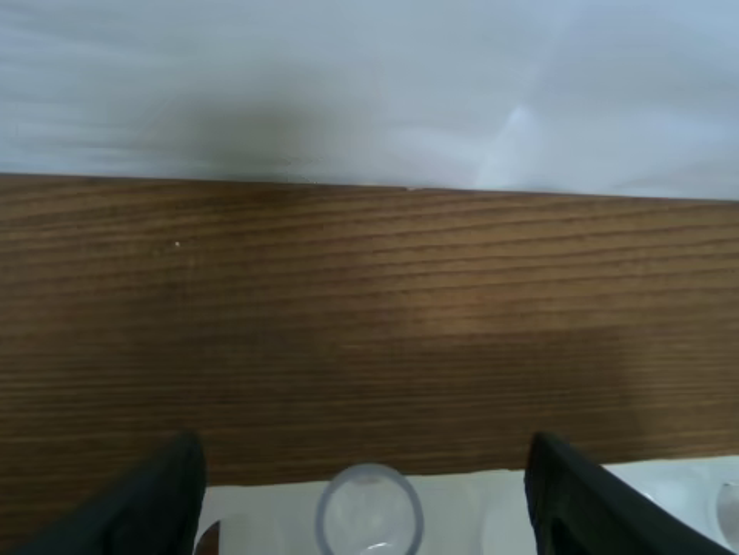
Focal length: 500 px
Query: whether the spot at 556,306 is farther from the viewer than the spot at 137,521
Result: Yes
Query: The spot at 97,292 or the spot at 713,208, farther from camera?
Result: The spot at 713,208
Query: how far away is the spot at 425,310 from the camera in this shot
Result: Around 0.236 m
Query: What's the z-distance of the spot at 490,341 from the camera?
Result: Around 0.234 m
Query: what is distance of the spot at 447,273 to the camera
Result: Around 0.247 m
